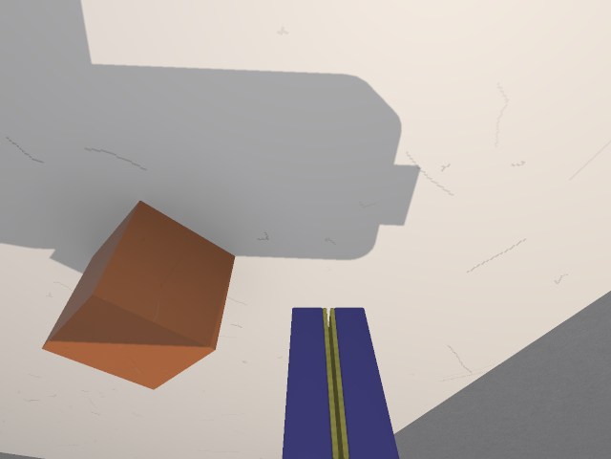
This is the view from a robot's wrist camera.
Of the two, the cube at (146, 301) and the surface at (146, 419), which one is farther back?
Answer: the surface at (146, 419)
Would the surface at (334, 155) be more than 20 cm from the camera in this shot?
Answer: no
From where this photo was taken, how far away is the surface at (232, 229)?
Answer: about 16.0 cm
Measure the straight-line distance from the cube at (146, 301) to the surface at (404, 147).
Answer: about 9.7 cm
